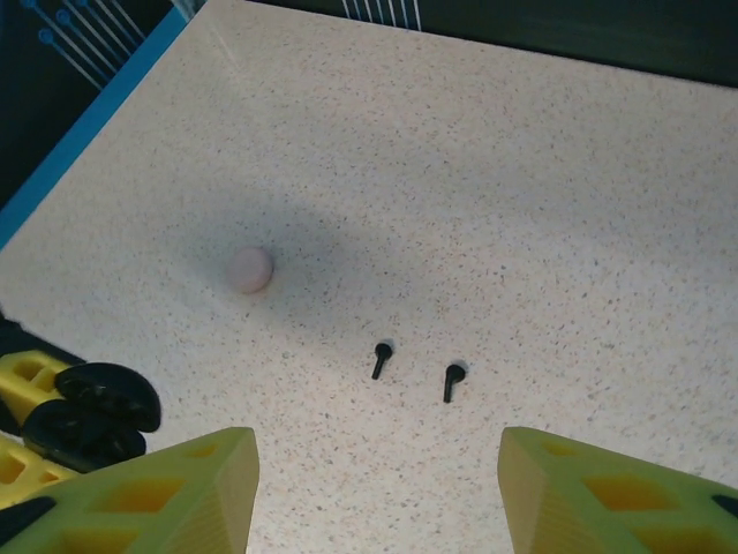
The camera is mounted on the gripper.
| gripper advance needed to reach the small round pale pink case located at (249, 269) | 34.9 centimeters |
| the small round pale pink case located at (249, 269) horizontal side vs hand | left |
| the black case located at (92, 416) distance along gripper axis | 7.7 centimeters |
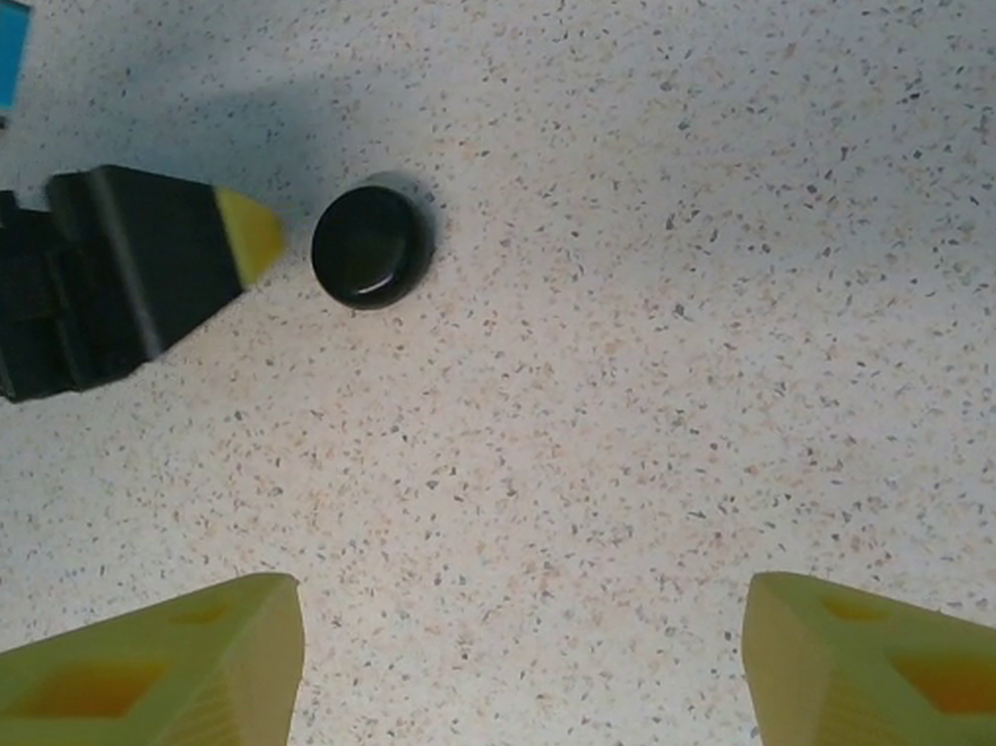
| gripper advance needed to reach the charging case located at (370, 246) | 20.9 centimeters |
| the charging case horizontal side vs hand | left |
